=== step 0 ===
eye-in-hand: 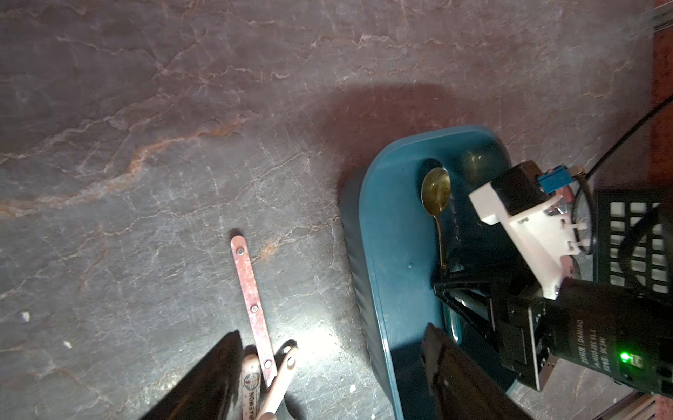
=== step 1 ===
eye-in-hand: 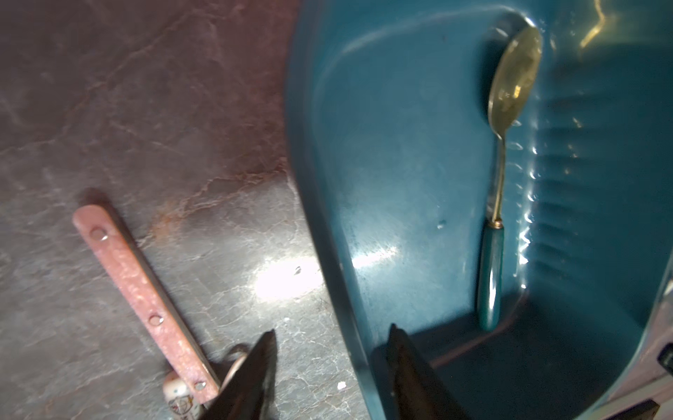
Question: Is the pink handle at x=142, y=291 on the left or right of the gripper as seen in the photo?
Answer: Left.

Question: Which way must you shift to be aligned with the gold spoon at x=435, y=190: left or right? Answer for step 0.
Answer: Right.

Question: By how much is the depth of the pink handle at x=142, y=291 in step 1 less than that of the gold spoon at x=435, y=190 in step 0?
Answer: 14.5 centimetres.

